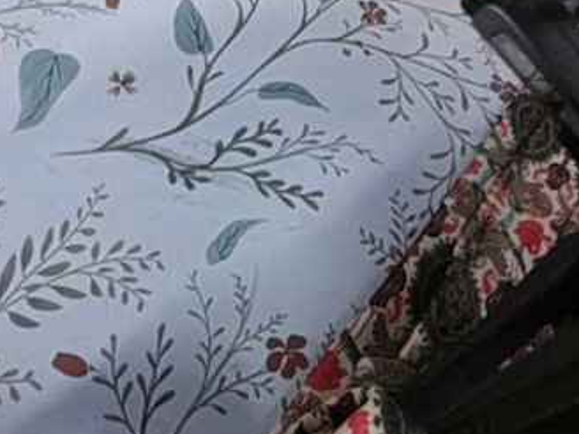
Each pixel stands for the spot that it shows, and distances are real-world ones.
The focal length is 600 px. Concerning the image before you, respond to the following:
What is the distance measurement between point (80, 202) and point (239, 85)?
2.89 inches

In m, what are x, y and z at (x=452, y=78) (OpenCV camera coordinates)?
(0.074, -0.064, 0.264)

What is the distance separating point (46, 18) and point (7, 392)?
125mm

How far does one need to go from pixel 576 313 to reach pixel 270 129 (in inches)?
4.62

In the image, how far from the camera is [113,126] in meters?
0.184

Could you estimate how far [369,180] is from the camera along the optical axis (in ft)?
0.708

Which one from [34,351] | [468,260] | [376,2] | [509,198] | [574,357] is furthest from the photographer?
[376,2]

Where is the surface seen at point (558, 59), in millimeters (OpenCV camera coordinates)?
(53, -32, 109)

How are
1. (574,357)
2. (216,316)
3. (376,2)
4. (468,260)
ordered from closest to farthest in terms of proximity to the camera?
1. (574,357)
2. (216,316)
3. (468,260)
4. (376,2)

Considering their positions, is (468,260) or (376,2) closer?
(468,260)

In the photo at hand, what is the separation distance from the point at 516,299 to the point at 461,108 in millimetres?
128

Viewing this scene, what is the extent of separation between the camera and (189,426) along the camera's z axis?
15.4 cm

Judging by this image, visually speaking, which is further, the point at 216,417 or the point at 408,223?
the point at 408,223

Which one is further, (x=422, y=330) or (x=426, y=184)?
(x=426, y=184)

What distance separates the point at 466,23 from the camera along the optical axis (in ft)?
0.951

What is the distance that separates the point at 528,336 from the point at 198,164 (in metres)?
0.112

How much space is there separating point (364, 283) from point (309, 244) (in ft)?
0.073

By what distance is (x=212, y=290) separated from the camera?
17.4 cm

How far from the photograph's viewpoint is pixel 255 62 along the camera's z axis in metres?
0.219

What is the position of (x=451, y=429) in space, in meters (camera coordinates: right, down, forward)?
(0.036, 0.048, 0.127)

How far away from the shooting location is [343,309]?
0.189m

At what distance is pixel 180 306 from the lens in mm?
168

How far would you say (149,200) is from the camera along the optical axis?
0.178m
